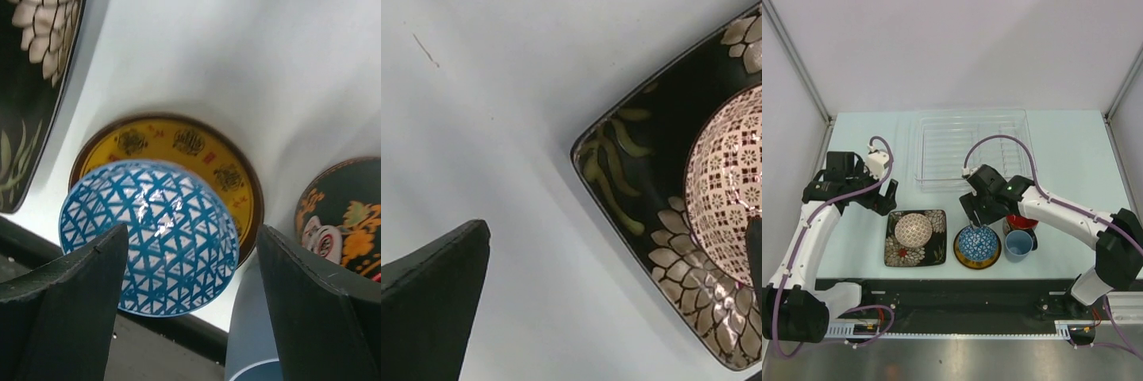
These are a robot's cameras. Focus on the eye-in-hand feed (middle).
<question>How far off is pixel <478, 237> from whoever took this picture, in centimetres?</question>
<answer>It's 14 cm away.</answer>
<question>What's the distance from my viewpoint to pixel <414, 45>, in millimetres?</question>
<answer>About 301 mm.</answer>
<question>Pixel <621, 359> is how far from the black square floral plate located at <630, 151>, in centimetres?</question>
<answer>The distance is about 15 cm.</answer>
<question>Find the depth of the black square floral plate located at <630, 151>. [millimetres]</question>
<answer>Approximately 290 mm.</answer>
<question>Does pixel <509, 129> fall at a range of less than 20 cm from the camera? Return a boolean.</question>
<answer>false</answer>
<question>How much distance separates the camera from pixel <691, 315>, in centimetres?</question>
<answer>Around 30 cm.</answer>
